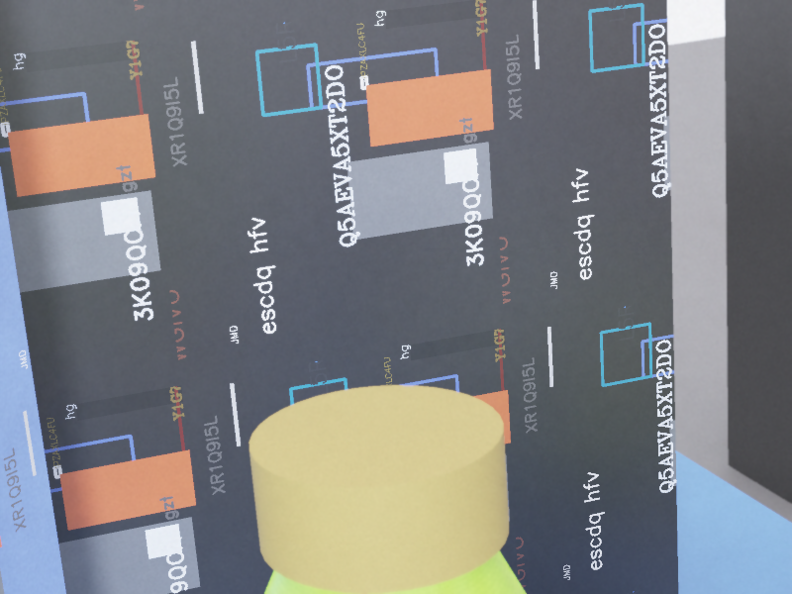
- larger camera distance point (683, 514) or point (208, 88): point (683, 514)
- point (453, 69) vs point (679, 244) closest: point (453, 69)
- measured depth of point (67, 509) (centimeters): 36.7
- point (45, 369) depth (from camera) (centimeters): 35.6
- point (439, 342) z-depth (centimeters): 38.4
